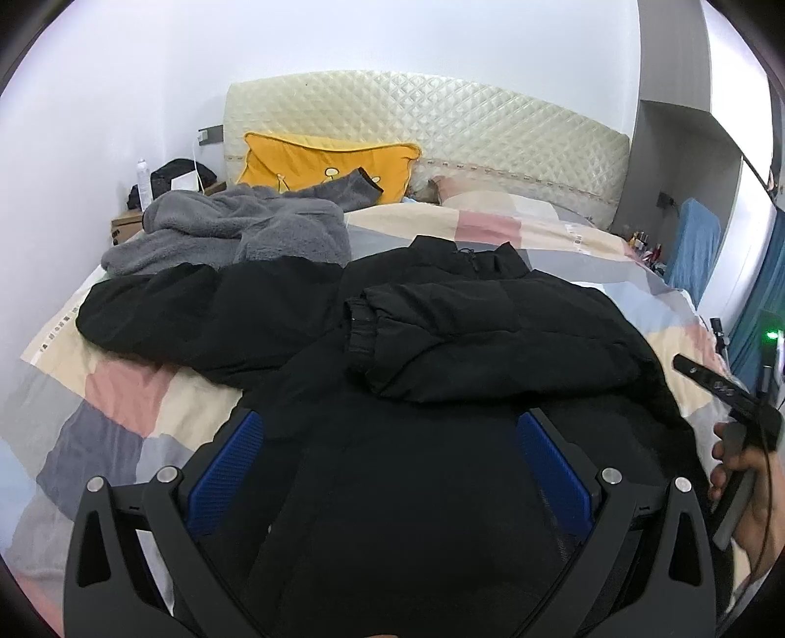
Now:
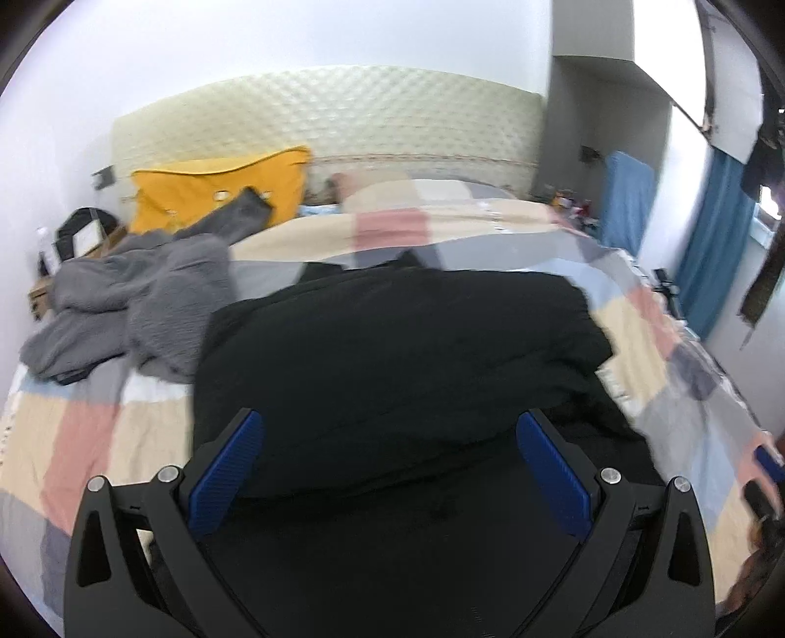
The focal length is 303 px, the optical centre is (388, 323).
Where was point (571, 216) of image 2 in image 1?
[642, 258]
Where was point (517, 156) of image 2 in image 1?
[601, 191]
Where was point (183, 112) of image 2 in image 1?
[302, 90]
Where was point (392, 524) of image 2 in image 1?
[490, 433]
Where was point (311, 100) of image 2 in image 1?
[424, 105]
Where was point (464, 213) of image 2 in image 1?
[551, 229]
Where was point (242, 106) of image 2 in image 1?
[360, 96]
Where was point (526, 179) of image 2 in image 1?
[607, 214]
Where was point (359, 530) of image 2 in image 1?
[460, 433]
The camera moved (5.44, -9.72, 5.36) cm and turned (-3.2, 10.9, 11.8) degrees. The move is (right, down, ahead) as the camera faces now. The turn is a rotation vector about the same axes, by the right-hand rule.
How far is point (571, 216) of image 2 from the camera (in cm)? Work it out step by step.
In image 1: (642, 258)
Lens distortion: too large to triangulate
Estimated depth ≈ 123.1 cm
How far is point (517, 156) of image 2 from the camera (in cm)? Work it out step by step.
In image 1: (601, 191)
Lens distortion: too large to triangulate
Estimated depth ≈ 104.6 cm
